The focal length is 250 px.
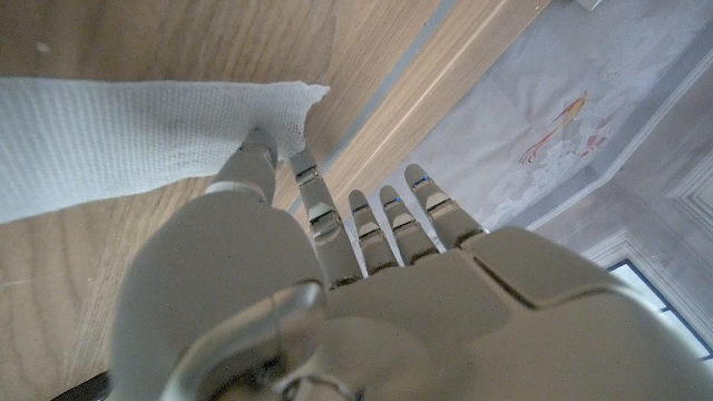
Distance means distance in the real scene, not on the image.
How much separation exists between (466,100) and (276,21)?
1.320ft

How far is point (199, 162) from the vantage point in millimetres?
126

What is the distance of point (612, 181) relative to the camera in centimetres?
33.9

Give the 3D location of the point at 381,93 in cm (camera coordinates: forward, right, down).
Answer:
(20.5, 2.5, -8.7)

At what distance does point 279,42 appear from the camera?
0.106 m

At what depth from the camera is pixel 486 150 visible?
40.8 centimetres

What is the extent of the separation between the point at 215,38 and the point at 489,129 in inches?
16.73

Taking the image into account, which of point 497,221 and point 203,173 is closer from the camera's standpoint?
point 203,173

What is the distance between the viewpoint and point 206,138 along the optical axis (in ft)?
0.388

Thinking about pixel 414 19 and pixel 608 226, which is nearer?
pixel 414 19

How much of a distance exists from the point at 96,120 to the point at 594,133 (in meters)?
0.507

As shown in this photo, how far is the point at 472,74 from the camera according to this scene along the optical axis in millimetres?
348

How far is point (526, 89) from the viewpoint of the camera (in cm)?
38.0

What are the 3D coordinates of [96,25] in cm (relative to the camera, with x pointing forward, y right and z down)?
(6.6, -6.8, -4.4)

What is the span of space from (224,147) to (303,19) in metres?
0.069

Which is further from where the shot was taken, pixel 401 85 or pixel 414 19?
pixel 401 85

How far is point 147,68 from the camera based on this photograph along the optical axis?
8.1 cm

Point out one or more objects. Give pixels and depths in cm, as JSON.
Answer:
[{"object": "bandage", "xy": [134, 134], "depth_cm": 9.3}]
